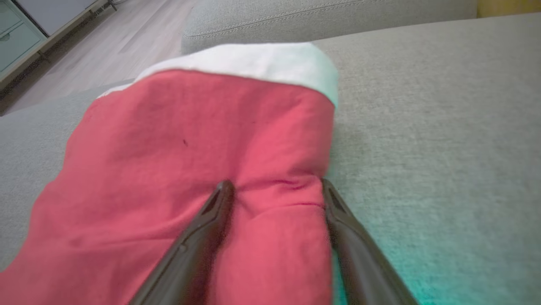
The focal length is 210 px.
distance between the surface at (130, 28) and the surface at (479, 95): 2276 mm
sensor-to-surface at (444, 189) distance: 90 mm
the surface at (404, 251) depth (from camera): 80 mm
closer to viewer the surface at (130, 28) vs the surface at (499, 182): the surface at (499, 182)
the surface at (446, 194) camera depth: 89 mm
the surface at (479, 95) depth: 115 mm
